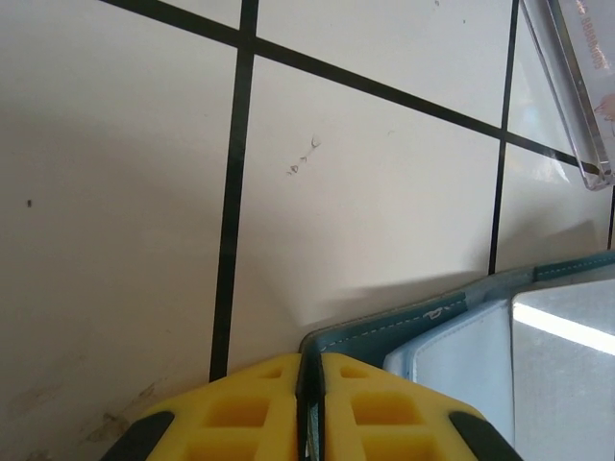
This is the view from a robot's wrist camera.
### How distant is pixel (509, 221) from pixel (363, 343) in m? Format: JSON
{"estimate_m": 0.080}

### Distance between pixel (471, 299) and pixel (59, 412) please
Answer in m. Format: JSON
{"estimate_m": 0.113}

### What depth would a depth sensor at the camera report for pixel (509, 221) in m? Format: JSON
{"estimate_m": 0.141}

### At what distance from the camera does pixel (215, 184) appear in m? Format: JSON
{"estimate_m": 0.081}

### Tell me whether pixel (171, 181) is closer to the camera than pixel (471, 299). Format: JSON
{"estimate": true}

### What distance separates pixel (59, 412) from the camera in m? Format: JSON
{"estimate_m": 0.068}

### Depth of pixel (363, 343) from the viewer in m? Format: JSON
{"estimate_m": 0.100}

